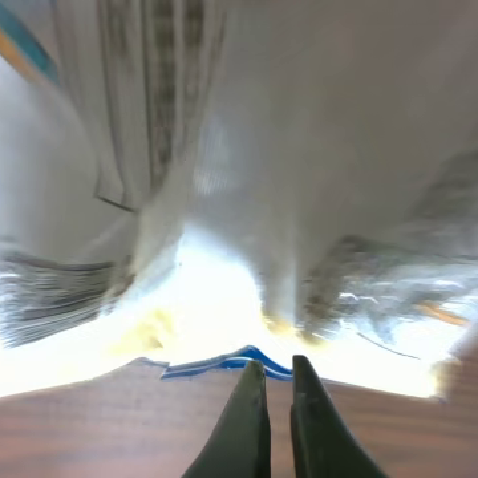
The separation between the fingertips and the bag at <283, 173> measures 51 mm.
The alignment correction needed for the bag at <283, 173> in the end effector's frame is 4 mm to the right and 42 mm up.
